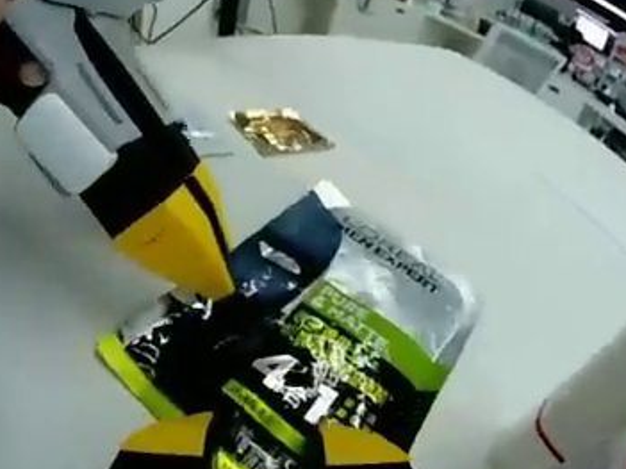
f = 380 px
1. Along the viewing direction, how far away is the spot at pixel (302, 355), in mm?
145
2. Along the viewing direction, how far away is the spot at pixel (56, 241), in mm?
158
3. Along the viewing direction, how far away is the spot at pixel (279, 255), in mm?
184
